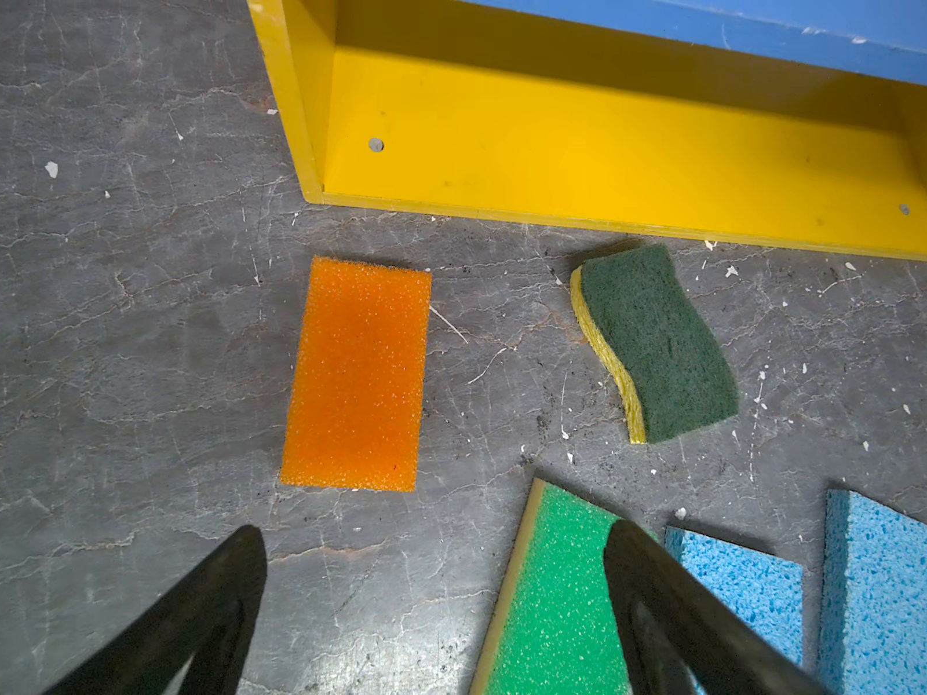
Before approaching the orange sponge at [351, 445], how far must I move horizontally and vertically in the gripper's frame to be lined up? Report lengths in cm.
4 centimetres left and 5 centimetres down
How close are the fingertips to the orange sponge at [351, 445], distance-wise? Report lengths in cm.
11 centimetres
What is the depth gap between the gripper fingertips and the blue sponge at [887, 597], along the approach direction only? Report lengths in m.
0.08 metres
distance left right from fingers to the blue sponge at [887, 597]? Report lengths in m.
0.27 metres right
